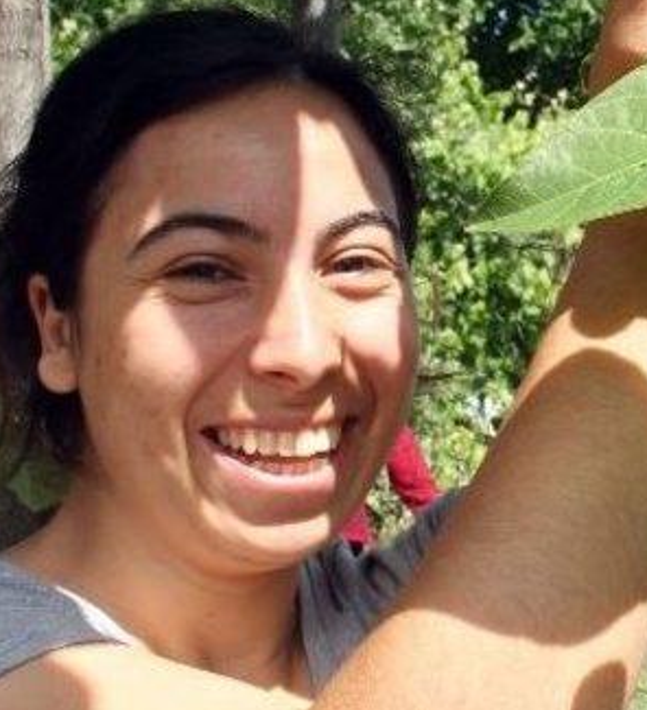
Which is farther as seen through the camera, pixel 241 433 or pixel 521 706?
pixel 241 433

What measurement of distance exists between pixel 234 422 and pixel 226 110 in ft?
0.75

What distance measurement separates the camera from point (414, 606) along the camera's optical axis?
3.03ft

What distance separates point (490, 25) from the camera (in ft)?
38.8

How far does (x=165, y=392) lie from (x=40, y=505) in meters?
0.39

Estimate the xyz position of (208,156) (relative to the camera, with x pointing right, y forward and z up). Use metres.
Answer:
(-0.08, 1.24, 0.13)

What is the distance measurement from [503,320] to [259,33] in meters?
7.35

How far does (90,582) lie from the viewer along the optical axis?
4.23 ft

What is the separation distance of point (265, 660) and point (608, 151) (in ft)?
2.40

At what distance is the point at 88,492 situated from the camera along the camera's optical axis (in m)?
1.36

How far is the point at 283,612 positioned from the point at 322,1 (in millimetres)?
849

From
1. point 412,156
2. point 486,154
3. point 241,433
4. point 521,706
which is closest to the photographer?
point 521,706

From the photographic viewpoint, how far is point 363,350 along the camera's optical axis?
4.01 feet

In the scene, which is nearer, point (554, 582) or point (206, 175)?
point (554, 582)

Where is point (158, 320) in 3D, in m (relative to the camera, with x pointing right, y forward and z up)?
(-0.11, 1.20, 0.02)

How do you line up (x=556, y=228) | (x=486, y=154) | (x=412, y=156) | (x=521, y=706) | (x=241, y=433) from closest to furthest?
1. (x=556, y=228)
2. (x=521, y=706)
3. (x=241, y=433)
4. (x=412, y=156)
5. (x=486, y=154)

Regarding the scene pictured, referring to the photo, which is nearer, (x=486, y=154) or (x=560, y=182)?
(x=560, y=182)

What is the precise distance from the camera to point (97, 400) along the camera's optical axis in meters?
1.26

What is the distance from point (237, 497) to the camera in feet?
3.94

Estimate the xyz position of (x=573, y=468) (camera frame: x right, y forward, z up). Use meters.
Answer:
(0.13, 0.92, -0.06)

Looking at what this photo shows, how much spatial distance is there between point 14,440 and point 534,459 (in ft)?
2.35

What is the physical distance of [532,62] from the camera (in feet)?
38.6

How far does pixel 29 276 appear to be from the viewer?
4.67 ft
